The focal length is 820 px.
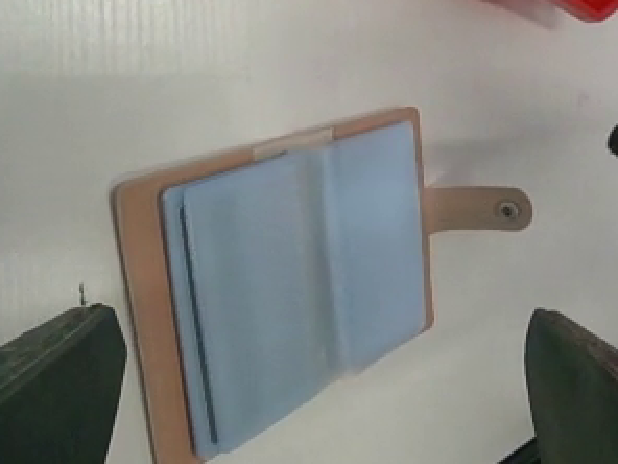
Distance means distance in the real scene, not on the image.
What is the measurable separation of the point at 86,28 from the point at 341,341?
159mm

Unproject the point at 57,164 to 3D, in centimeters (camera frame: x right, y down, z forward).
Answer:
(-7.2, -1.9, 23.7)

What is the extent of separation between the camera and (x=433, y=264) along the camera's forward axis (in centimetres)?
38.9

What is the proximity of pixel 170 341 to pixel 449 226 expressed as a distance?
165 mm

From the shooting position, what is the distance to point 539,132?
0.46 metres

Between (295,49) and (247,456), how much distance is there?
0.15 m

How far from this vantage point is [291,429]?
325mm

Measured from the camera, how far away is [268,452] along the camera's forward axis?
1.036 feet

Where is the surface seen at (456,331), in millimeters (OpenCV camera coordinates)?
(75, 50, 412)

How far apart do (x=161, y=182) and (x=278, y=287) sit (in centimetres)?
6.3

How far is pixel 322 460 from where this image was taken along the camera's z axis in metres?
0.34

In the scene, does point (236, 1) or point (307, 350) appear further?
point (307, 350)

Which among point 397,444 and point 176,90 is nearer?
point 176,90

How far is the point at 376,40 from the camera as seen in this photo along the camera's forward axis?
34.0 centimetres

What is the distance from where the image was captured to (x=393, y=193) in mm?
348

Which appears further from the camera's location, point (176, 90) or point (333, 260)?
point (333, 260)

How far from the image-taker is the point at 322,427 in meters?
0.34

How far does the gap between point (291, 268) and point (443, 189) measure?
0.11 m

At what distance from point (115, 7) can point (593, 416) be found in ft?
0.63

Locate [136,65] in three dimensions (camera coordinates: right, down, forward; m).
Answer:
(-0.053, -0.051, 0.253)

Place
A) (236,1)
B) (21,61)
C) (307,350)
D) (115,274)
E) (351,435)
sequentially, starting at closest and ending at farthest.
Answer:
(21,61) < (115,274) < (236,1) < (307,350) < (351,435)

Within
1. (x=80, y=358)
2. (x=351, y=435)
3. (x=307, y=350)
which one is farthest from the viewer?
(x=351, y=435)

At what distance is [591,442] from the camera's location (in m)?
0.10
